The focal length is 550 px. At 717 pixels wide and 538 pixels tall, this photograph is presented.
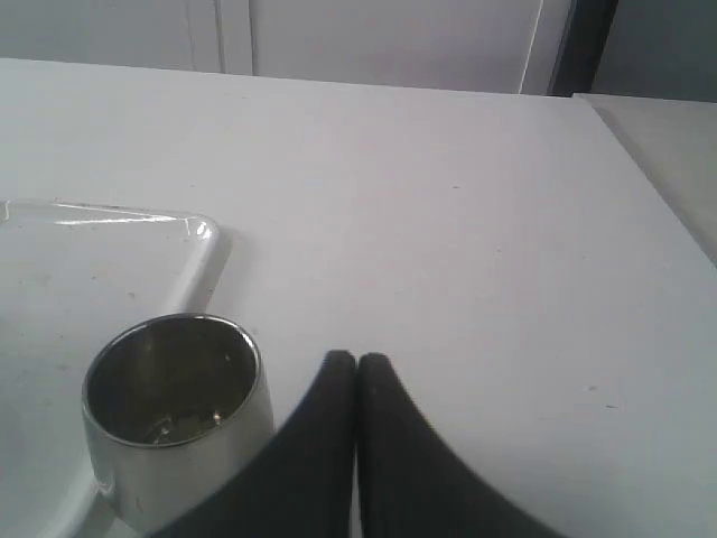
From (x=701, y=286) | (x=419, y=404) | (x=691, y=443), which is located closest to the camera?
(x=419, y=404)

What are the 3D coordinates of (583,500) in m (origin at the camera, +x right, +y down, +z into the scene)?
(0.113, 0.128, 0.280)

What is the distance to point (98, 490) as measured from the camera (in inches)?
10.37

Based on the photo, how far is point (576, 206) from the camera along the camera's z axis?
0.51 metres

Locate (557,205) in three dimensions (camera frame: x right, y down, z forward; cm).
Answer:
(18.2, -3.6, 50.5)

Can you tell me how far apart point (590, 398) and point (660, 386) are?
0.05m

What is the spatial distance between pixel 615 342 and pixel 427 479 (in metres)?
0.34

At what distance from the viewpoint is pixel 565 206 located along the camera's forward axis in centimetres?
50.4

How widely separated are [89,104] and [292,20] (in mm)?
486

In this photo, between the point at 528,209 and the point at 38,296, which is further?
the point at 528,209

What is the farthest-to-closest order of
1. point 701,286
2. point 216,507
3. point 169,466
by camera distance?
1. point 701,286
2. point 169,466
3. point 216,507

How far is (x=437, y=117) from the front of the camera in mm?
657

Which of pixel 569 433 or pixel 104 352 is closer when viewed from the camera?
pixel 104 352

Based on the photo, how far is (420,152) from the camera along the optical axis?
579 millimetres

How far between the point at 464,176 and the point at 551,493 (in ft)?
1.06

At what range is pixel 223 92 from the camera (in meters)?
0.69

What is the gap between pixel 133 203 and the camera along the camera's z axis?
478 millimetres

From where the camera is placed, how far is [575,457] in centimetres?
29.9

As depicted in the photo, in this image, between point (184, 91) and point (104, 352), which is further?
point (184, 91)

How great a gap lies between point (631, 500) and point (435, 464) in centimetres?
26.6

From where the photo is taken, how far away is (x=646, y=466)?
29.7 cm

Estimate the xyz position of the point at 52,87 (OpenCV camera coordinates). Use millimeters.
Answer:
(-373, -191, 681)

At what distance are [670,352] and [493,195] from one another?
20.4 centimetres
